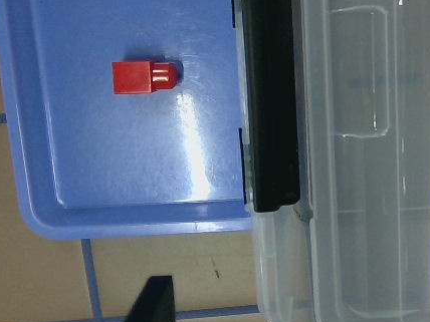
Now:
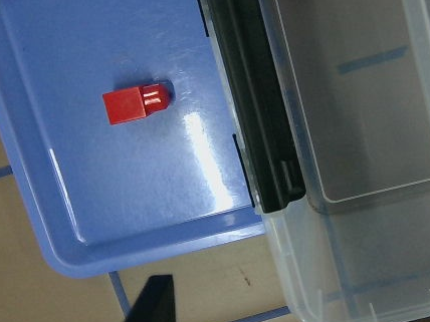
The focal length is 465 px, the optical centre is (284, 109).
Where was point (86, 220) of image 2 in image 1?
[70, 183]
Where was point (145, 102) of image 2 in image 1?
[152, 78]
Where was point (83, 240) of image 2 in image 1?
[63, 202]
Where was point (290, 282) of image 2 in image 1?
[267, 283]
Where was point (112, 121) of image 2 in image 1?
[115, 91]
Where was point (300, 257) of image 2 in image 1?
[281, 261]
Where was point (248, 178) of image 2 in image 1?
[245, 173]
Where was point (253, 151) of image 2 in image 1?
[257, 149]
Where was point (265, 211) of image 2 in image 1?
[257, 209]
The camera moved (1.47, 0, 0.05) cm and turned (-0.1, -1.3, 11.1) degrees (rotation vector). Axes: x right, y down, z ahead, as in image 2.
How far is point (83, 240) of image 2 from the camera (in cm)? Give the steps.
Same point in image 1: (63, 202)
Lens distortion: small
Without the rotation = (63, 202) rotated by (0.1, 1.3, -11.1) degrees = (97, 240)
Shift in x = 97 - 83 = 14 px
Pixels from centre = 97 - 284 = -187 px
Depth = (focal length * move right - pixels from centre * move ahead) / shift = (465 * 1.47 - (-187) * 0.05) / 14 = (683.55 - (-9.35)) / 14 = 692.9 / 14 = 49.5 cm
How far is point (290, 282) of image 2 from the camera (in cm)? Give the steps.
Same point in image 1: (267, 283)
Lens distortion: small
Without the rotation = (267, 283) rotated by (0.1, 1.3, -11.1) degrees = (311, 281)
Shift in x = 311 - 290 = 21 px
Pixels from centre = 311 - 284 = 27 px
Depth = (focal length * move right - pixels from centre * move ahead) / shift = (465 * 1.47 - 27 * 0.05) / 21 = (683.55 - 1.35) / 21 = 682.2 / 21 = 32.5 cm
